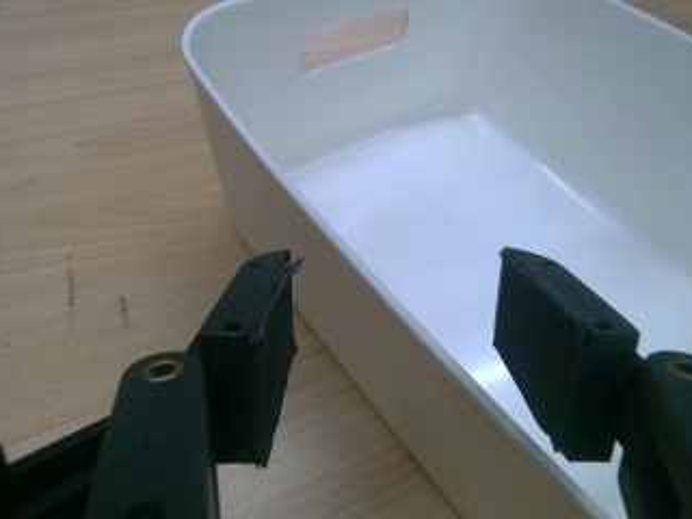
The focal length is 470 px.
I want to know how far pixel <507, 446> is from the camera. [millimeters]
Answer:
~84 mm
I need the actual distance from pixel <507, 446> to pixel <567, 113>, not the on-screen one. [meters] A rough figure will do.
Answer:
~0.23 m
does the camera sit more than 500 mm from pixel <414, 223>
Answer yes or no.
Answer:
No
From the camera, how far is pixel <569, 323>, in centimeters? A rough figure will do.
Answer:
~7 cm
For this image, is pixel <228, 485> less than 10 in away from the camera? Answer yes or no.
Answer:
Yes
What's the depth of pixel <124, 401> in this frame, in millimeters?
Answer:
~61 mm
